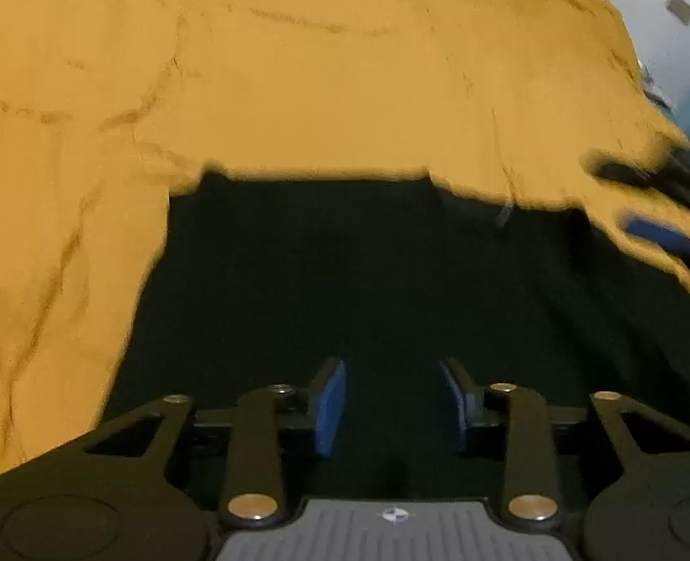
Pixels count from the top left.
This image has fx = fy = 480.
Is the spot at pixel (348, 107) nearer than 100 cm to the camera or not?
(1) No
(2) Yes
(2)

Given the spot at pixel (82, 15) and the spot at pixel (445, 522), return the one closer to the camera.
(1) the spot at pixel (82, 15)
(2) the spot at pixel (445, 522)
(2)

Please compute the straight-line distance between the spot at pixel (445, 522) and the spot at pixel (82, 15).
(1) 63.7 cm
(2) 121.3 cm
(1)

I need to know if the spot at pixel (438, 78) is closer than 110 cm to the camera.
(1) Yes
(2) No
(1)

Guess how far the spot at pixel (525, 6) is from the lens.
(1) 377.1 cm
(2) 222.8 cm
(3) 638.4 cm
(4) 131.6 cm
(4)

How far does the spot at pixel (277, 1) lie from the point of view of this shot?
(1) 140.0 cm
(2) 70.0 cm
(2)

